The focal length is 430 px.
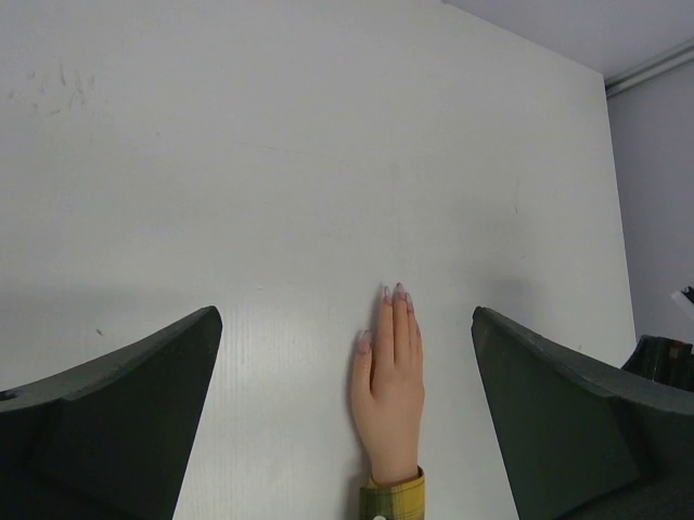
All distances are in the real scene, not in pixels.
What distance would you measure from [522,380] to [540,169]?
61.5cm

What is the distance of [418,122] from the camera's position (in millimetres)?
525

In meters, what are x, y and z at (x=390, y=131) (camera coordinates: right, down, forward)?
(0.048, -0.159, 0.500)

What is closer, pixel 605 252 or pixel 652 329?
pixel 605 252

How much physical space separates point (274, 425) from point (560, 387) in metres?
0.342

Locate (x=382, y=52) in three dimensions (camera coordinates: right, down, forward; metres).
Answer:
(0.039, -0.257, 0.507)

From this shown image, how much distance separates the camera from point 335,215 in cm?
44.8

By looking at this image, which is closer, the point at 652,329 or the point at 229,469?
the point at 229,469

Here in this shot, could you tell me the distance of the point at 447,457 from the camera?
0.486 meters

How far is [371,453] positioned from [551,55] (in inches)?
26.61

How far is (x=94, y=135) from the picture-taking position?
0.341 meters

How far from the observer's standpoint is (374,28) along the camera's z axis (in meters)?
0.505

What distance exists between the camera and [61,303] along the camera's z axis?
0.317 m

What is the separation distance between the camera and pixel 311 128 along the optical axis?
1.460ft

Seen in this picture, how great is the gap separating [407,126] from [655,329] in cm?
60.3

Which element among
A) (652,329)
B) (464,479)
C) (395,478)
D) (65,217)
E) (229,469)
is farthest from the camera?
(652,329)

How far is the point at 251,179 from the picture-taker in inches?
15.94

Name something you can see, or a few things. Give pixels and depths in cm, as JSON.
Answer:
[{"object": "nails", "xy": [398, 293], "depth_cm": 47.2}]
